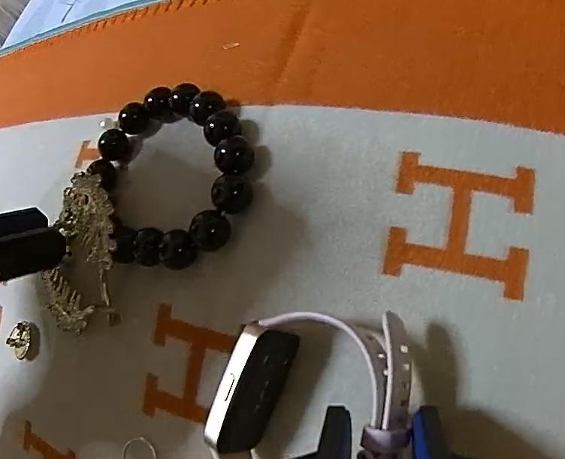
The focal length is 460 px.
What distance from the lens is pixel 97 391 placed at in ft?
0.598

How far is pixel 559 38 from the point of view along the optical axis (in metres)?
0.143

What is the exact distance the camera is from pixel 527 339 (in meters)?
0.119

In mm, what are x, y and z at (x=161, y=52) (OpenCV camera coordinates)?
(-68, -96, 230)

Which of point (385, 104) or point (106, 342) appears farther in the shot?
point (106, 342)

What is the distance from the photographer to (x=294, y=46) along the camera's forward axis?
0.191 m

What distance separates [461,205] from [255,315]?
0.079 metres

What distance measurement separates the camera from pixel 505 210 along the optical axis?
0.133 meters

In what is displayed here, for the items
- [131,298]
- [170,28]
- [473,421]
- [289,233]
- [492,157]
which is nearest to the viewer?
[473,421]

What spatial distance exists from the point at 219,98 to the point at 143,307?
0.296ft

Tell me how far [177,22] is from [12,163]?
14.2 cm

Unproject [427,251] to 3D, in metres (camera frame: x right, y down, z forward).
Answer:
(0.045, 0.006, 0.140)

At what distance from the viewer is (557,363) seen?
113 mm

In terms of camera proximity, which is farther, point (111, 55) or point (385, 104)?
point (111, 55)

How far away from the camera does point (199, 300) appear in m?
0.171

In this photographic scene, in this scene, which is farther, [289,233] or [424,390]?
[289,233]

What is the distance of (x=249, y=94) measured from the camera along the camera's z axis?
7.56 inches

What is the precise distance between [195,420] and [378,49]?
15.8cm

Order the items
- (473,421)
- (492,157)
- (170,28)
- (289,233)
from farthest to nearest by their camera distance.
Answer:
(170,28) > (289,233) > (492,157) > (473,421)

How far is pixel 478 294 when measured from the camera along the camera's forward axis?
129 mm

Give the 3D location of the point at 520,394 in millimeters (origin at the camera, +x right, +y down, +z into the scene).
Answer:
(69, 48, 115)

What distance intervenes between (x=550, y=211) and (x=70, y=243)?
20.1cm

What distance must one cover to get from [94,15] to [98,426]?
26.7 cm
